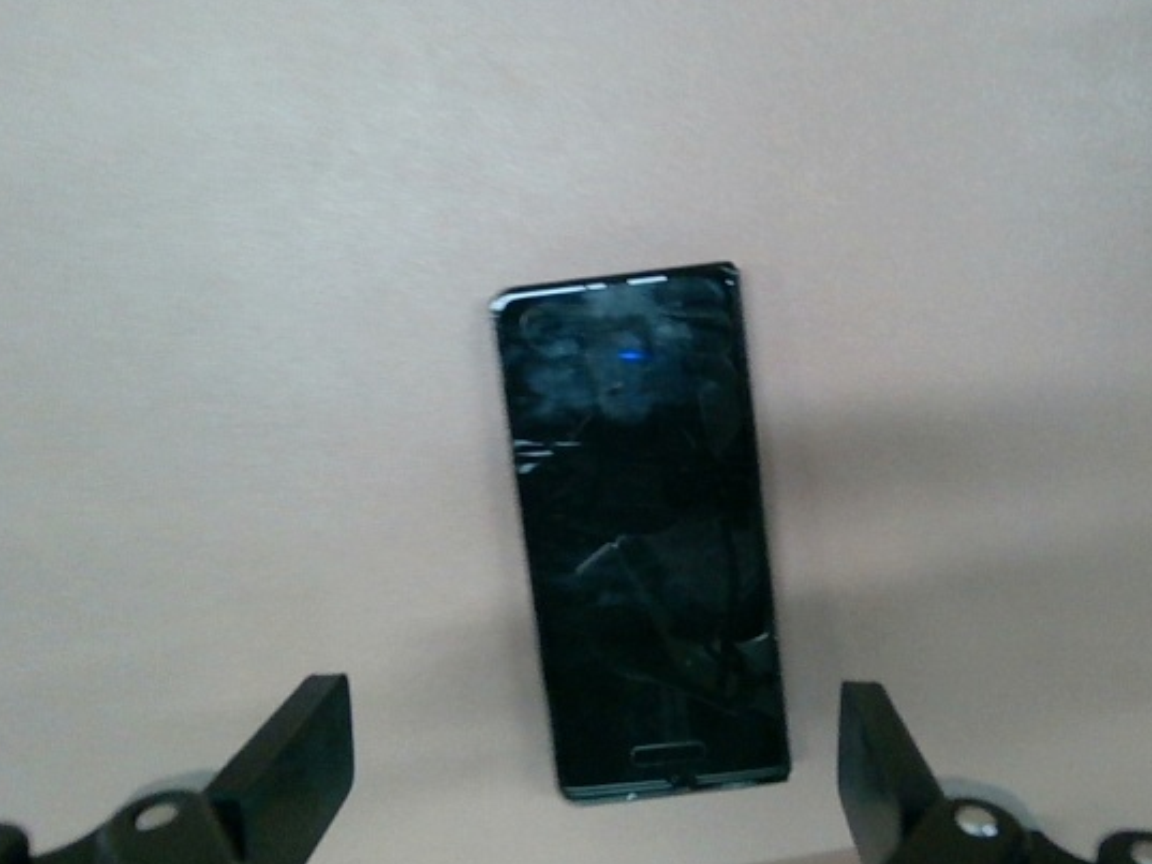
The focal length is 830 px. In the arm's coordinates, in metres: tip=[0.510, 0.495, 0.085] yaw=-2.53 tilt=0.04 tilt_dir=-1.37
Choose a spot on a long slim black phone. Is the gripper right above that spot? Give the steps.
Long slim black phone: pixel (625, 365)
Spot straight below the gripper: (613, 579)
Offset right in the image ≈ 0.005 m
Offset up in the image ≈ 0.064 m
Image right, in the arm's axes = (cos(yaw), sin(yaw)) = (cos(-2.53), sin(-2.53)) = (-0.819, -0.574)
Image up, in the arm's axes = (-sin(yaw), cos(yaw)) = (0.574, -0.819)
Move = offset right × image right + offset up × image up = 0.005 × (-0.819, -0.574) + 0.064 × (0.574, -0.819) = (0.033, -0.055) m
New position = tip + move = (0.510, 0.495) + (0.033, -0.055) = (0.543, 0.440) m
Distance to move = √(0.033² + (-0.055)²) = 0.064 m
Lined up (within 0.02 m)? 0.064 ≥ 0.02, so no
